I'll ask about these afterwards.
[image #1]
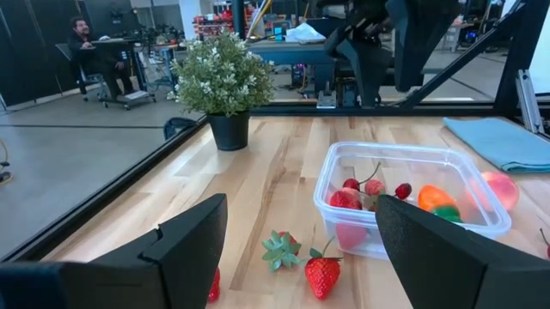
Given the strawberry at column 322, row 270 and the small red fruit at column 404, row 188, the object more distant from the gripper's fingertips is the small red fruit.
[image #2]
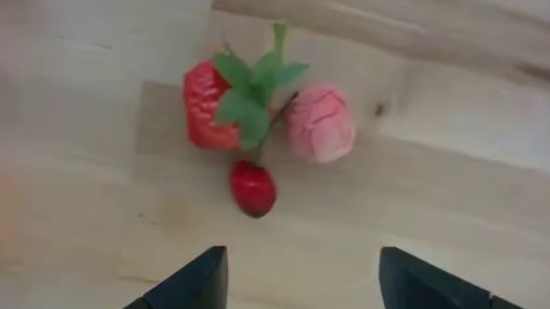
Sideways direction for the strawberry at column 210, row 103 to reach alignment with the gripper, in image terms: right.
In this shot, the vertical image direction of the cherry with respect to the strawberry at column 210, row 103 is down.
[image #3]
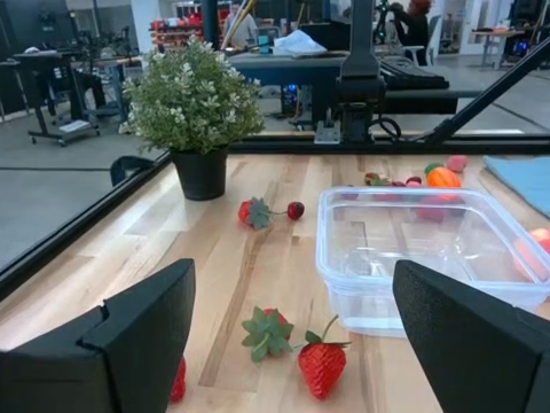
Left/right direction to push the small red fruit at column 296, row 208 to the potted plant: left.
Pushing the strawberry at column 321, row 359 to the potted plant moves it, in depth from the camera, farther
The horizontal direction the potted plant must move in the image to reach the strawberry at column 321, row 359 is right.
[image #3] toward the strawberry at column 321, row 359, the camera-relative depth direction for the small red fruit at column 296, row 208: closer
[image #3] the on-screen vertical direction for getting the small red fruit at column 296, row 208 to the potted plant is up
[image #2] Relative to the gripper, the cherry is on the left.
